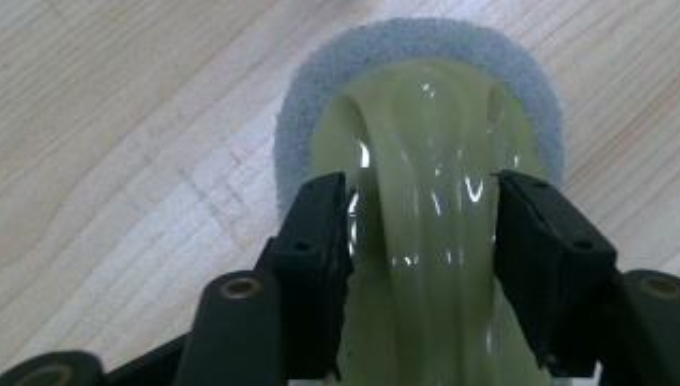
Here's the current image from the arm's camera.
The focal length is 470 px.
Input: Out of the spot at pixel <638, 369> and the spot at pixel <234, 249>, which one is the farther away?
Output: The spot at pixel <234, 249>.
Input: Estimate the camera's range to the spot at pixel <580, 33>.
Output: 13.9cm.
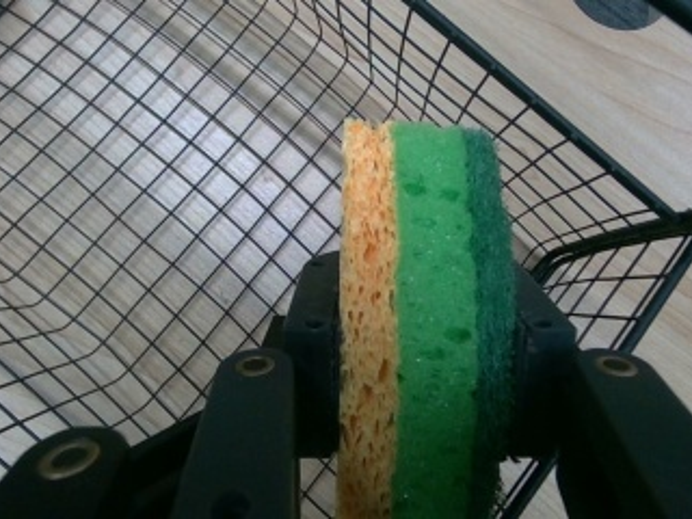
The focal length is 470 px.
Input: Out of the spot at pixel <366, 87> and the sponges at <429, 325>, which one is the farther away?
Output: The spot at pixel <366, 87>.
Input: Estimate the camera's range to the spot at pixel <537, 174>.
Output: 18.5cm.
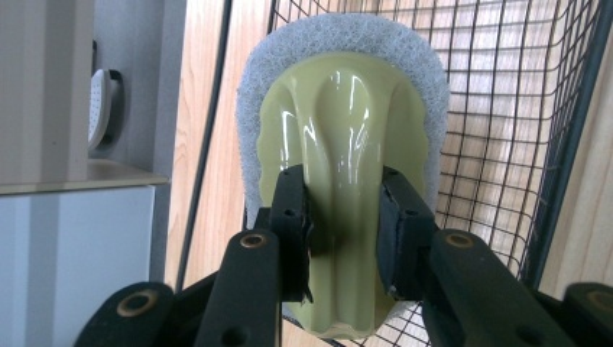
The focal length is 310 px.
Input: Out of the scrubber at <344, 166> and the spot at pixel <20, 129>, which one is the farther away?
Output: The spot at pixel <20, 129>.
Input: Estimate the camera's range to the spot at pixel <172, 271>.
Output: 37.4cm.
